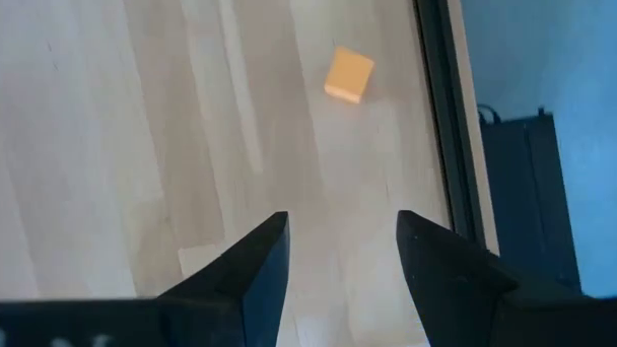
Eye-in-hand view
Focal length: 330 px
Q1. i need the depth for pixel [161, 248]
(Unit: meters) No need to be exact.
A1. About 0.30 m.

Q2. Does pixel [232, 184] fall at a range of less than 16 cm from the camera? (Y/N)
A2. N.

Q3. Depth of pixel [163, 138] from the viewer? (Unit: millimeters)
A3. Roughly 290 mm.

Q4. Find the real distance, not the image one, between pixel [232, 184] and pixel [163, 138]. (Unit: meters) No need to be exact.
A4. roughly 0.07 m

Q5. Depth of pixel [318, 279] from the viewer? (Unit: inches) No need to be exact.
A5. It's 12 in away.

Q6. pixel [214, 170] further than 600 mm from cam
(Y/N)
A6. N.

